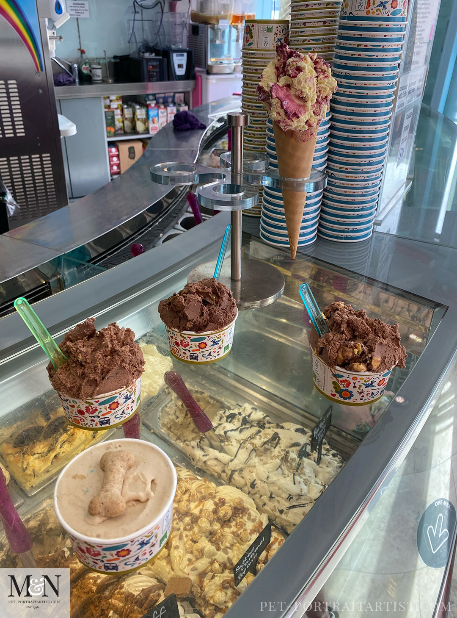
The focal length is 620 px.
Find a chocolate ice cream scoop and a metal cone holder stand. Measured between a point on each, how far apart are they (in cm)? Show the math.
Chocolate ice cream scoop: pixel (357, 340), depth ≈ 58.0 cm
Metal cone holder stand: pixel (237, 199), depth ≈ 64.9 cm
Difference across the image ≈ 18.3 cm
Depth difference = 64.9 - 58.0 = 6.9 cm
Straight-line distance = √(difference across the image² + depth difference²) = √(18.3² + 6.9²) = 19.6 cm
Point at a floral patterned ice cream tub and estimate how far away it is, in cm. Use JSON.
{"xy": [136, 516], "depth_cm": 45.2}
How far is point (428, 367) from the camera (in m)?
0.612
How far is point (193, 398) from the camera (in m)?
0.603
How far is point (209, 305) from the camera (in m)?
0.625
